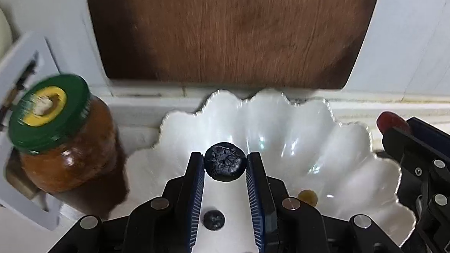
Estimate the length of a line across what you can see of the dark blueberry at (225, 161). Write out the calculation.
Actual size ≈ 2.1 cm
Edges: (225, 142), (225, 182)
Apparent size = 182 - 142 = 40 px
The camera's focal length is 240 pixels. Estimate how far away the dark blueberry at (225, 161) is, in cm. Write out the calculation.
Distance from the camera = focal length × actual size / apparent size = 240 × 2.1 / 40 = 12.6 cm
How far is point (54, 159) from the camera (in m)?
0.14
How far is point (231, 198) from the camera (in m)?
0.24
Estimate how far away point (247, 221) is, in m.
0.23
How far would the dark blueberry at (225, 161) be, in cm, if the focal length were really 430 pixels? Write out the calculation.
Distance from the camera = focal length × actual size / apparent size = 430 × 2.1 / 40 = 22.6 cm
